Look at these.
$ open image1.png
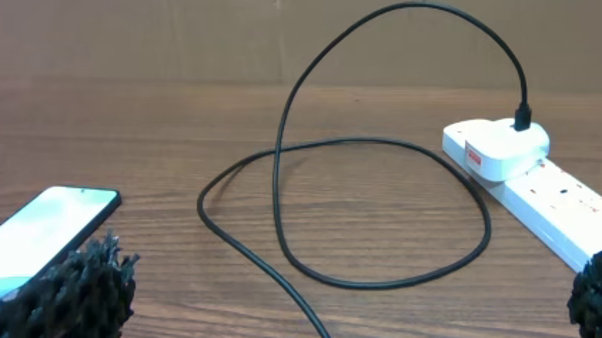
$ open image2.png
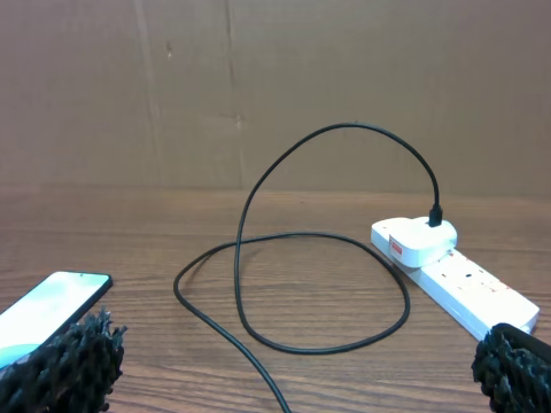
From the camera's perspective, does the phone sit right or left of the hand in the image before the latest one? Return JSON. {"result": "left"}
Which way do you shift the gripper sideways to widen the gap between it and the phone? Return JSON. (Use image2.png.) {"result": "right"}
